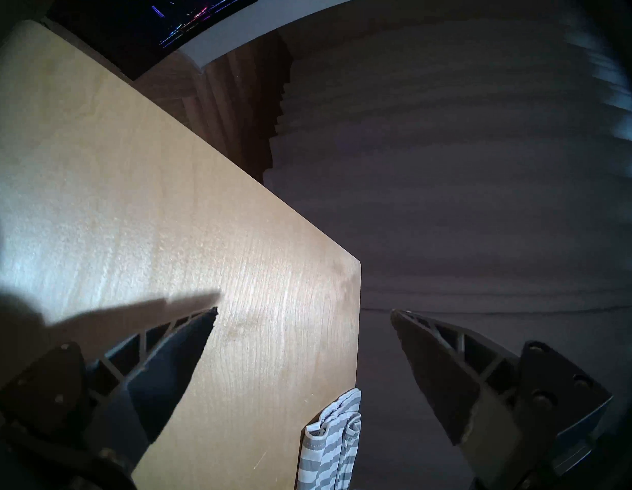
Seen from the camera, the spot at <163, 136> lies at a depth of 138 millimetres.
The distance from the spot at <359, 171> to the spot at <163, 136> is 1180 millimetres.
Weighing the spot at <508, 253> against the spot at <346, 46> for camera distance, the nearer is the spot at <508, 253>.
